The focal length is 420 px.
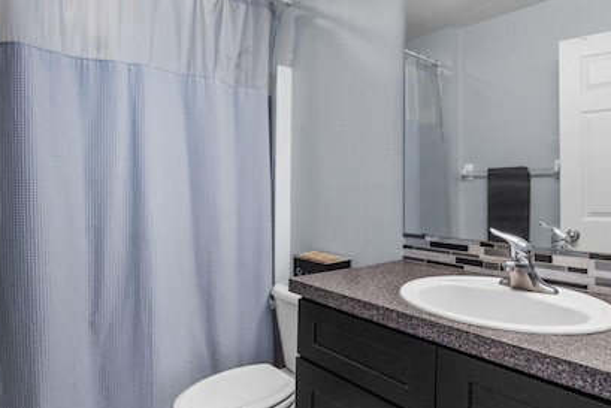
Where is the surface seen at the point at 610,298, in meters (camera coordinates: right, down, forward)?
(0.79, 0.24, 1.07)

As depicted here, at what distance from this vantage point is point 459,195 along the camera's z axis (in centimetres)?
143

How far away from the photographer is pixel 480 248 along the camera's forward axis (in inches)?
53.9

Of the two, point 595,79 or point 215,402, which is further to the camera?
point 215,402

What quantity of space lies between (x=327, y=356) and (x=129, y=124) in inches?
43.0

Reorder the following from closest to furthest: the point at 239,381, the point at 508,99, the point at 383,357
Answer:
the point at 383,357, the point at 508,99, the point at 239,381

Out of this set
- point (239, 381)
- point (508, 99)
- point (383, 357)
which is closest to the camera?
point (383, 357)

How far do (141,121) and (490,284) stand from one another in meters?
1.31

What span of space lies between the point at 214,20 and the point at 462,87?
106cm

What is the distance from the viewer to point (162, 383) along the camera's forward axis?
1610 millimetres

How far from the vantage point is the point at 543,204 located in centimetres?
123

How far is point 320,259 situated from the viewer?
1.76 m

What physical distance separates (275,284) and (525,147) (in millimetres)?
1187

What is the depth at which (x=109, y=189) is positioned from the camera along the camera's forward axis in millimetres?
1504

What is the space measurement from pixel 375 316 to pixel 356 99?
1.00 meters

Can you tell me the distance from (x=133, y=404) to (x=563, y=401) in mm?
1427

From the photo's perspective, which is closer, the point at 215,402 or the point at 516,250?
the point at 516,250

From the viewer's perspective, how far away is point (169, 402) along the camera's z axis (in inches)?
64.4

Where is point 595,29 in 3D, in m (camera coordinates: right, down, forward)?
(0.80, -0.48, 1.11)

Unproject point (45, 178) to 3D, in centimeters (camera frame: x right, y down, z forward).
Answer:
(-85, -9, 138)

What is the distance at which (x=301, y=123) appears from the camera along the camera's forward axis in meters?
1.96

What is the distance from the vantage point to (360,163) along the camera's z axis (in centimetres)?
170
